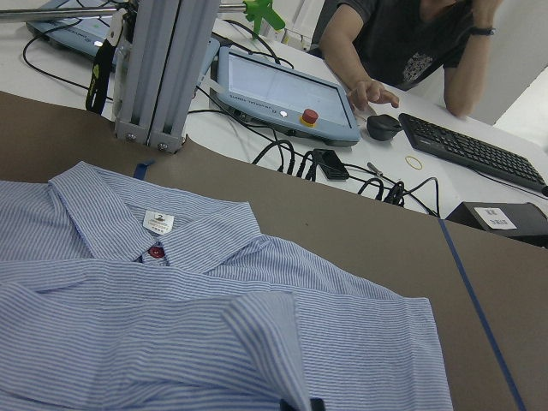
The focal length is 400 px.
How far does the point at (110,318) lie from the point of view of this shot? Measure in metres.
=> about 0.283 m
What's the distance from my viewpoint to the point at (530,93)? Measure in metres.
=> about 1.859 m
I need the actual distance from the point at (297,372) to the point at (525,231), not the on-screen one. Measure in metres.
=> about 0.710 m
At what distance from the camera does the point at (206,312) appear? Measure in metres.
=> about 0.284 m
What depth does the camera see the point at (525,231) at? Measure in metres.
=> about 0.720 m
